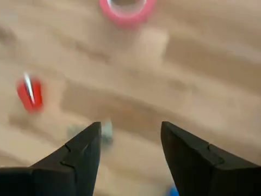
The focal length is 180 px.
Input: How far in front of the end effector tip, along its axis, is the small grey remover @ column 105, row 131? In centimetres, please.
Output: 10.4 cm
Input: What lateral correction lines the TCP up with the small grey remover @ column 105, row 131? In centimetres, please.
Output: Left: 2.5 cm
